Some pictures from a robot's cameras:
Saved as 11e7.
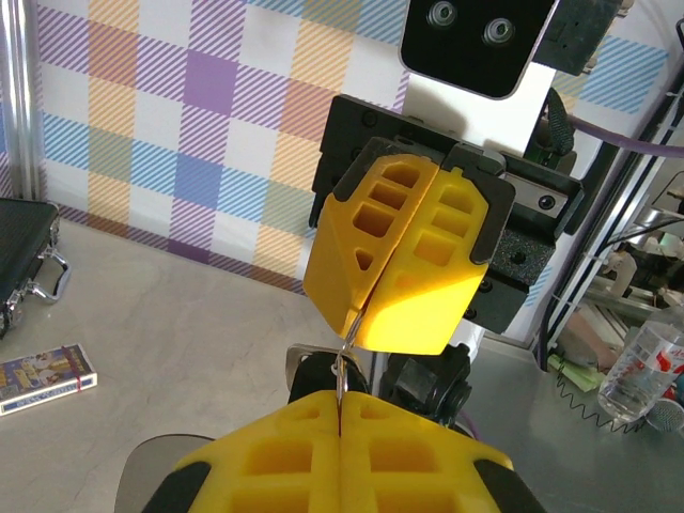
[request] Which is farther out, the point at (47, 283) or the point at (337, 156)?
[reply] the point at (47, 283)
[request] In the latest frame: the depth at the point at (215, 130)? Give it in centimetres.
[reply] around 73.9 cm
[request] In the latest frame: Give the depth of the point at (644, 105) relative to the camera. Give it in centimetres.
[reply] around 61.7 cm
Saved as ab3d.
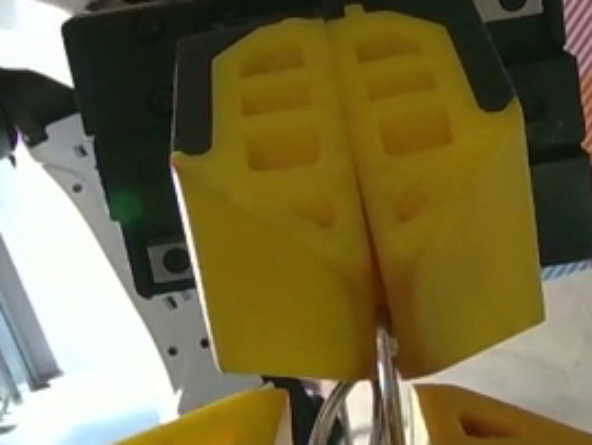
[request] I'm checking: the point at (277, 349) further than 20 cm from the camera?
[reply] no
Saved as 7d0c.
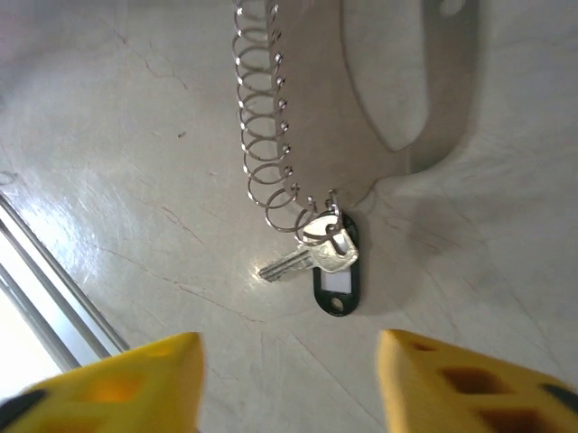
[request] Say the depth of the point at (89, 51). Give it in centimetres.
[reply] around 20.9 cm
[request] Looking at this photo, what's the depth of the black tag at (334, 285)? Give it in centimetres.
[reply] around 16.3 cm
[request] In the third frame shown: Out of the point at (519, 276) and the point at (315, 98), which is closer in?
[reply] the point at (519, 276)
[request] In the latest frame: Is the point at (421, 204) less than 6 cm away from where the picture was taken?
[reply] no
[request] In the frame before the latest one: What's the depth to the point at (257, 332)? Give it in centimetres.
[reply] around 11.7 cm
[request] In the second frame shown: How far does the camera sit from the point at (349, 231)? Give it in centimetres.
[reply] around 10.6 cm
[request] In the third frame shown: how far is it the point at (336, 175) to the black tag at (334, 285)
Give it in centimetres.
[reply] around 5.0 cm
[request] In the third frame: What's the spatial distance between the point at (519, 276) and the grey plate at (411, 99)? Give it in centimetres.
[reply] around 8.0 cm
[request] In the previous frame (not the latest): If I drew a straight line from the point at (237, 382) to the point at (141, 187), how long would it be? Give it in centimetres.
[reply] around 31.6 cm
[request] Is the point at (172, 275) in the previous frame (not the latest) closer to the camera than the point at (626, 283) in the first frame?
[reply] yes
